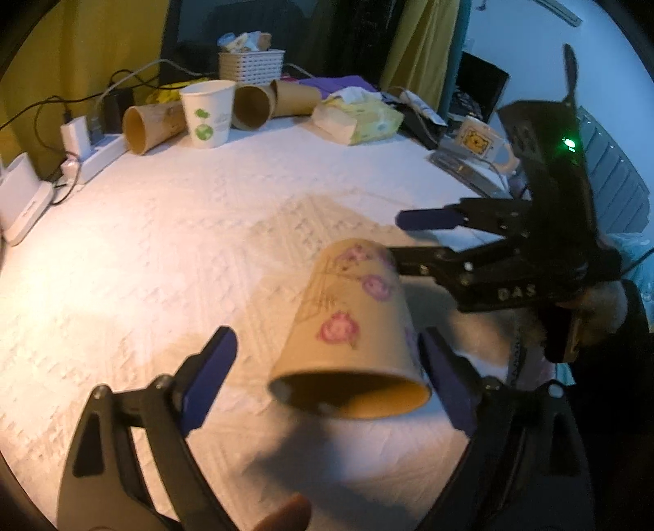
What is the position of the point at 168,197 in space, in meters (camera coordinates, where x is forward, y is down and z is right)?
(0.204, -0.065, -0.153)

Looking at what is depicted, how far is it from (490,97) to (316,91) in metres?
1.68

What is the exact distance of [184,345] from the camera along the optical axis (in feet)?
0.42

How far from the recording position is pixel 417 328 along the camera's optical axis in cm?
16.9

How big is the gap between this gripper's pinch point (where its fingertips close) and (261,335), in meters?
0.04

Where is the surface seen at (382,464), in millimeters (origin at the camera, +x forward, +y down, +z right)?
(106, 113, 32)

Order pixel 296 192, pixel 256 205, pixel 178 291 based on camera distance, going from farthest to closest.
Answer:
pixel 296 192, pixel 256 205, pixel 178 291

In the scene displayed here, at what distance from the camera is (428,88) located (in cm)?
81.2

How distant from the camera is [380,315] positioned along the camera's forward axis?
4.01 inches

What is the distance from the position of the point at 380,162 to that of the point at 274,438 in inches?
12.80

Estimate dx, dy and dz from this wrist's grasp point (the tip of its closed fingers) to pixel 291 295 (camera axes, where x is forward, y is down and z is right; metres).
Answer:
(0.037, -0.014, -0.023)

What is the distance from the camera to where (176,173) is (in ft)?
0.75

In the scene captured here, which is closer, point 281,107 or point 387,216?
point 387,216

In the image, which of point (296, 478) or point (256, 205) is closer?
point (296, 478)

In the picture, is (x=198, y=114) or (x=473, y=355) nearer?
(x=473, y=355)

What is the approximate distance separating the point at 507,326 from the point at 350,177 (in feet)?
0.76

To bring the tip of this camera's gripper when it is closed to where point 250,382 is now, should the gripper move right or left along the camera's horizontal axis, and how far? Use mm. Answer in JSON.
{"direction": "left", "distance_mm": 42}

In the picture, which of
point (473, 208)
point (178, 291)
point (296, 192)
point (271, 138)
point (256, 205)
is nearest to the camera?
point (178, 291)

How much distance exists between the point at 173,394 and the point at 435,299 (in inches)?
7.44

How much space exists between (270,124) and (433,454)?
0.43m

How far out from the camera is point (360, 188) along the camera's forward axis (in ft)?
0.87

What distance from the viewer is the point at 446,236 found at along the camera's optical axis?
244 millimetres

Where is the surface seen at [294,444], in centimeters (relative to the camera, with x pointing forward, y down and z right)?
(10.7, 9.6, -1.7)

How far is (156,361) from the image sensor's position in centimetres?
11.6

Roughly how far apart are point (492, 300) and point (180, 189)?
27.0cm

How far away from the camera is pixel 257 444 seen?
0.339 feet

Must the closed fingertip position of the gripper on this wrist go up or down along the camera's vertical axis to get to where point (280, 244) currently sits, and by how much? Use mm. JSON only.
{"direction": "up", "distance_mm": 50}
